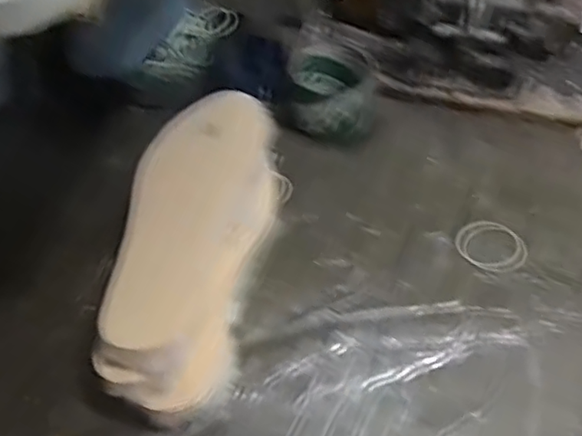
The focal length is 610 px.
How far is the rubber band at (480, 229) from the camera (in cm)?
54.3
